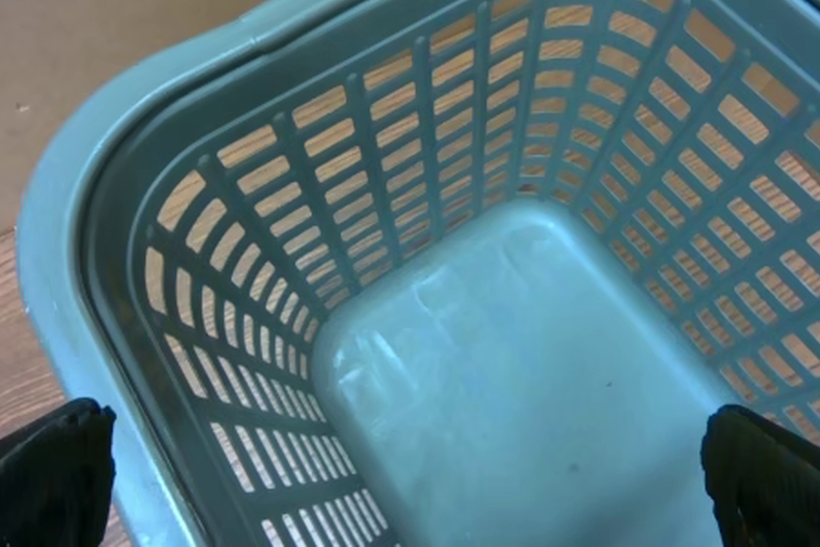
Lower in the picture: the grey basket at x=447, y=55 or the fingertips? the fingertips
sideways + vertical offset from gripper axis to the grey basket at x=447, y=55 0.9 centimetres to the right, 2.8 centimetres up
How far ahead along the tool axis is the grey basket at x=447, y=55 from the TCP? 19.3 centimetres
